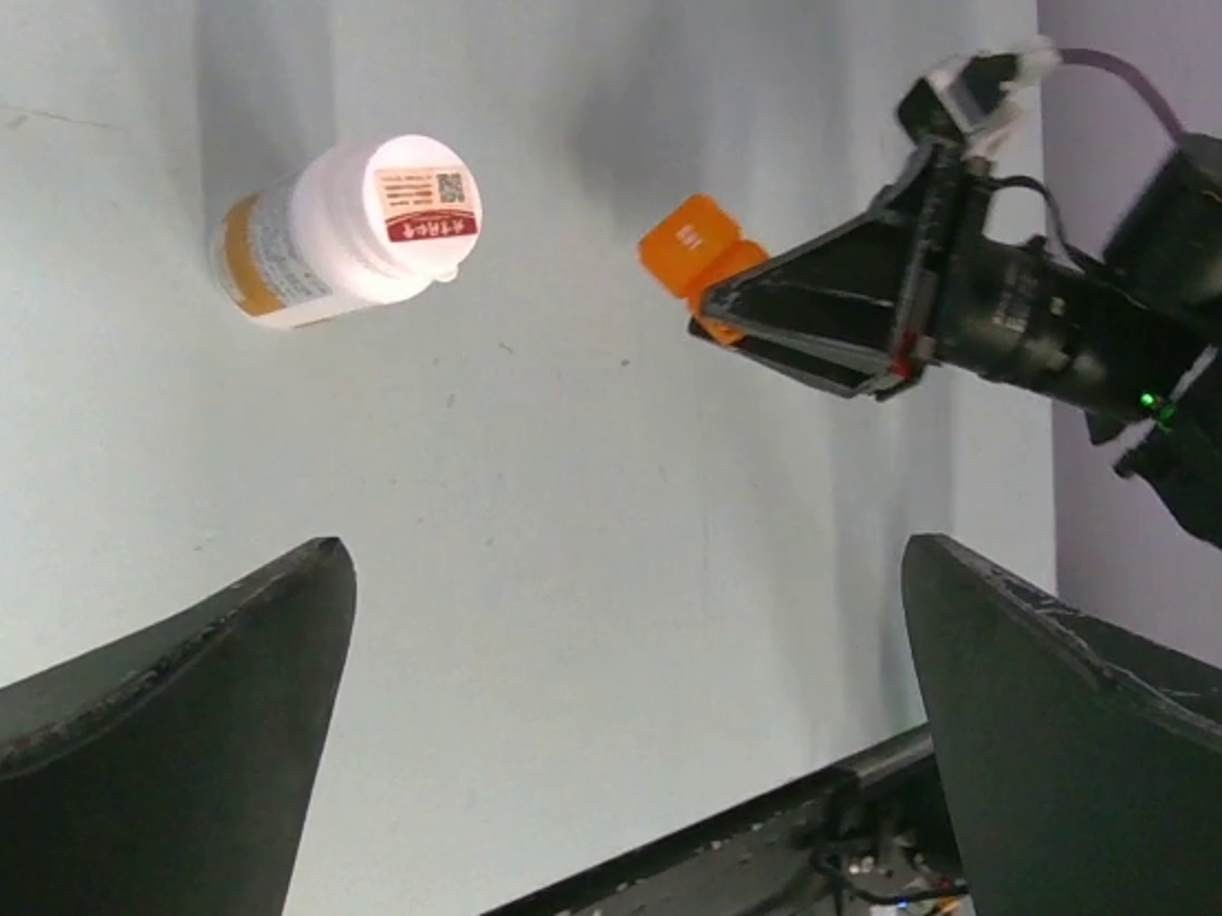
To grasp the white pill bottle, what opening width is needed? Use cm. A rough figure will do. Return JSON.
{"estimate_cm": 5}

